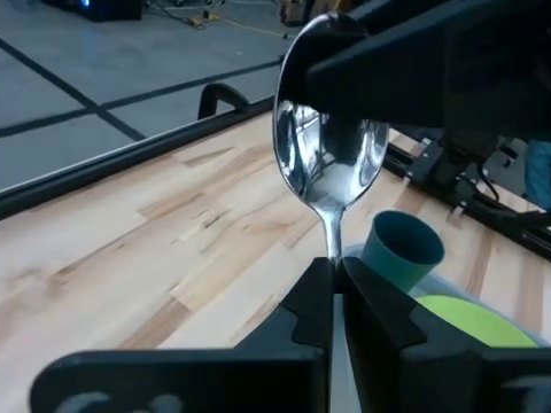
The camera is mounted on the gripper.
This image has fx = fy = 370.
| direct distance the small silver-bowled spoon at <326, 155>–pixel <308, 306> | 0.057 m |
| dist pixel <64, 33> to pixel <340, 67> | 3.355 m |
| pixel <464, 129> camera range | 0.099 m |
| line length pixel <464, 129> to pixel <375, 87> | 0.027 m |
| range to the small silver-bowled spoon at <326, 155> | 0.116 m |
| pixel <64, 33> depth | 2.818 m |
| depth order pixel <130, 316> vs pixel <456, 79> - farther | pixel <130, 316> |
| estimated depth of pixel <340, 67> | 0.106 m |
